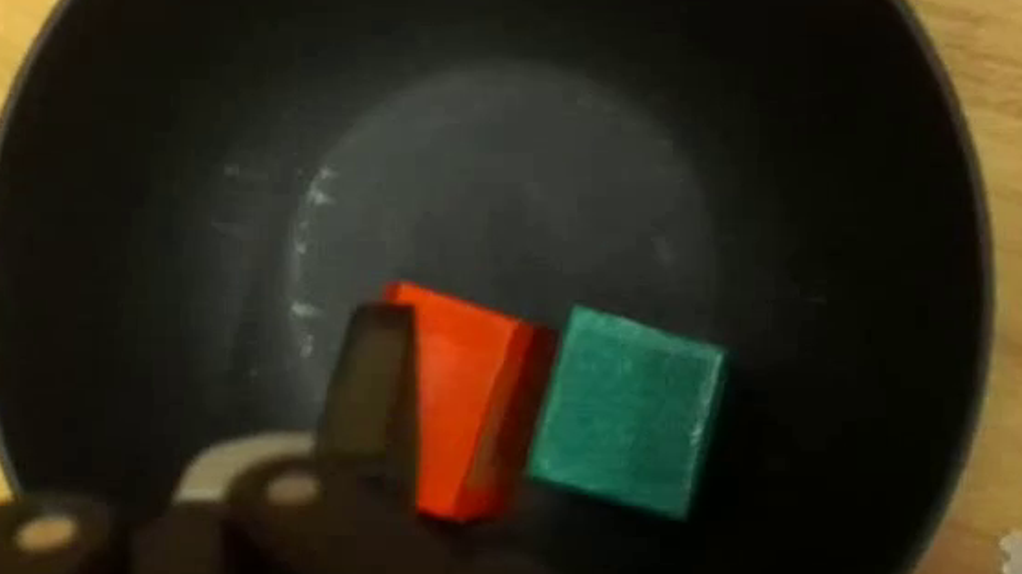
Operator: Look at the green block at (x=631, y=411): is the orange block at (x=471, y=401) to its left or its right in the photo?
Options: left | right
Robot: left
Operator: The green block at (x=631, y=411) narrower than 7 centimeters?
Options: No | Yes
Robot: Yes
